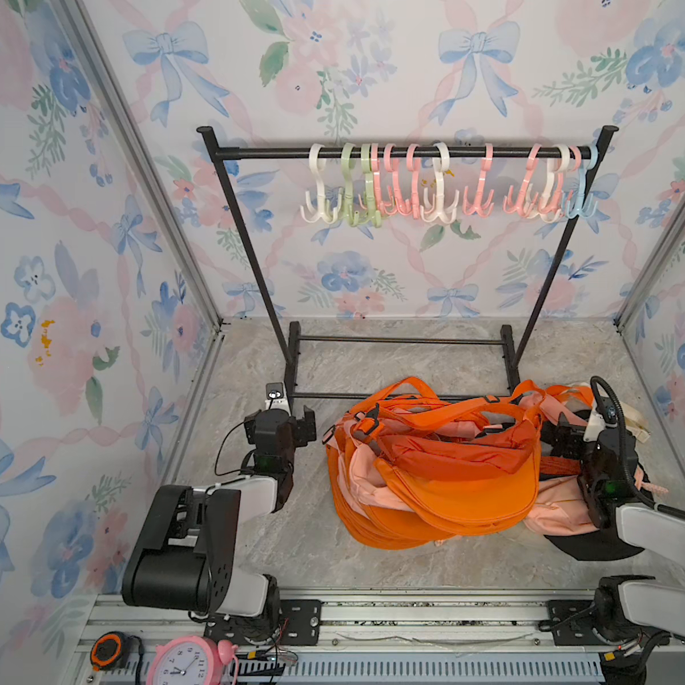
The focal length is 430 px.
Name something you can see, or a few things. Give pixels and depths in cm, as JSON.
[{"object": "orange sling bag", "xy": [369, 530], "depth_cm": 83.2}, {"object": "black metal garment rack", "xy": [319, 362], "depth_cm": 113.9}, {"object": "white plastic hook", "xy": [440, 155], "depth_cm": 66.5}, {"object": "green plastic hook", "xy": [349, 153], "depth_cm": 66.5}, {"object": "white plastic hook left end", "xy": [326, 210], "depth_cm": 73.5}]
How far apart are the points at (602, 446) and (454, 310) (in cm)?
65.5
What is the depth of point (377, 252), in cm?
110.7
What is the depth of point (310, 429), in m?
0.88
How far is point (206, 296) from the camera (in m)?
1.19
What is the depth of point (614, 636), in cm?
69.9
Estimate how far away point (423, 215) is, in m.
0.74
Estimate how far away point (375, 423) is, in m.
0.86
